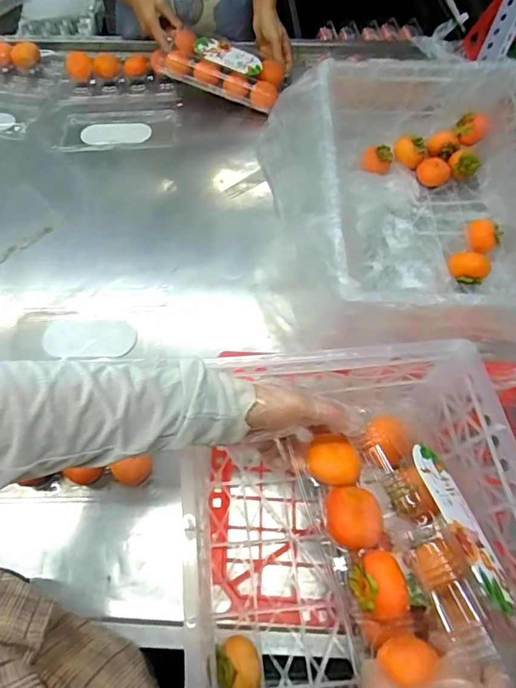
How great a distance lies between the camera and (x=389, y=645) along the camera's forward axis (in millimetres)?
445

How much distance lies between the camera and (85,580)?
0.538m

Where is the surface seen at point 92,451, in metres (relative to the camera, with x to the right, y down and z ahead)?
(-0.137, 0.086, 0.376)

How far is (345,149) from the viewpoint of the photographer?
796 millimetres

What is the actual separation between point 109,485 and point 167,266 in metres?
0.351

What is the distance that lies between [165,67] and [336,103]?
343 millimetres

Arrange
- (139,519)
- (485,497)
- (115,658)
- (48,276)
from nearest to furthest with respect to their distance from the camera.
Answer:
(115,658), (485,497), (139,519), (48,276)

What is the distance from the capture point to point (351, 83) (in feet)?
2.452

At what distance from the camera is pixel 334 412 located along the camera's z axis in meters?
0.425

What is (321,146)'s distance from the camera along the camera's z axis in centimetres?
63.0

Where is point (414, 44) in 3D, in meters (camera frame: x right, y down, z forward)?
(0.352, -0.679, 0.992)

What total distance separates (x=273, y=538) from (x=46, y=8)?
1667mm

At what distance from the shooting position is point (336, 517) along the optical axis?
469 millimetres

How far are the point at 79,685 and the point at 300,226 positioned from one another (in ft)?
1.715

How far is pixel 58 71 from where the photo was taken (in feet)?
2.939

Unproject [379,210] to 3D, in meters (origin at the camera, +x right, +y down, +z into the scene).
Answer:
(0.197, -0.222, 0.742)

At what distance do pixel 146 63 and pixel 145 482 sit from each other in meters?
0.812

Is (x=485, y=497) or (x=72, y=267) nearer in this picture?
(x=485, y=497)

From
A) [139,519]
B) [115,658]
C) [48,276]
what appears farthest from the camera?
[48,276]

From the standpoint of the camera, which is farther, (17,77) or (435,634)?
(17,77)

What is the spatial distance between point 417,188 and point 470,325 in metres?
0.314

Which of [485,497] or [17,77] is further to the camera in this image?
[17,77]

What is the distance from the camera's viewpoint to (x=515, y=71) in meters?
0.695
